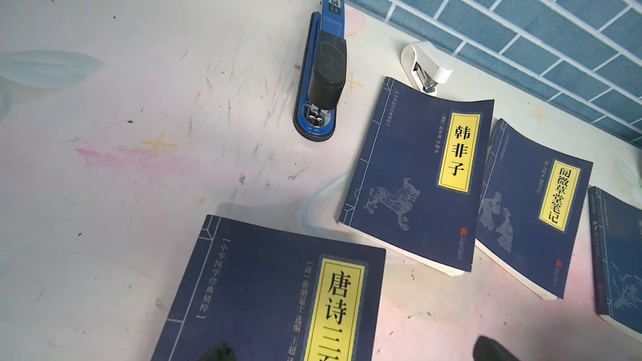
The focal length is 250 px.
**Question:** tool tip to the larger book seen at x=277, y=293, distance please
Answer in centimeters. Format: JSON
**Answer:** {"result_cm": 9.4}

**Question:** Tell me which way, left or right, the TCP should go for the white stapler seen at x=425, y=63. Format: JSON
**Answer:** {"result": "right"}

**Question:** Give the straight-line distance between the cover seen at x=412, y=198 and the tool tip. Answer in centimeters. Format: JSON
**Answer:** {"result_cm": 17.6}

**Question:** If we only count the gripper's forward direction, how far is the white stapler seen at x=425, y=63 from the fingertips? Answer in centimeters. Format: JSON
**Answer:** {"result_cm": 26.7}

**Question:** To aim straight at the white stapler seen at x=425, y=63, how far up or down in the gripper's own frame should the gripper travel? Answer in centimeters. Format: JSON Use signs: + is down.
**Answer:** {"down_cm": -8.8}

